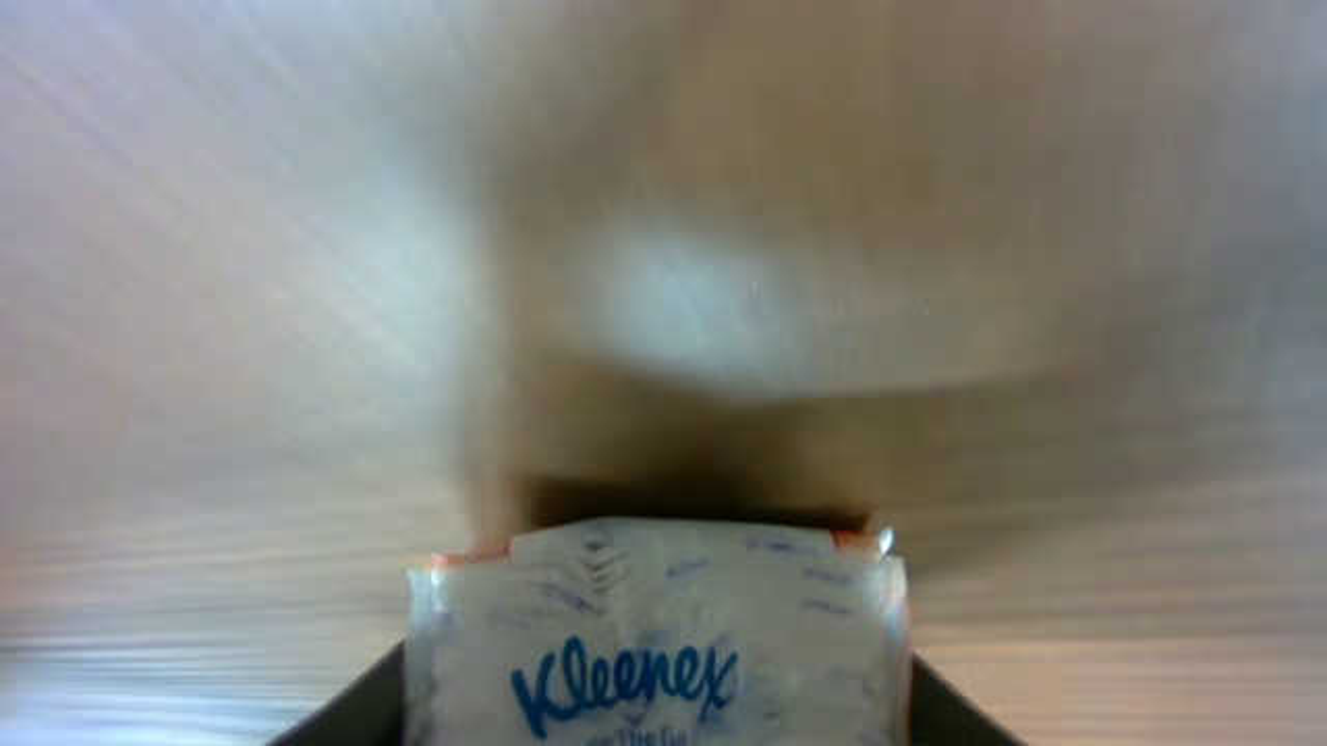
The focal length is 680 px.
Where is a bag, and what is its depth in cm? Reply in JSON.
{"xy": [625, 630], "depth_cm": 6.0}
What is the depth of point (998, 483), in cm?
6.9
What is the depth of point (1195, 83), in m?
0.038
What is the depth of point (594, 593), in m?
0.061
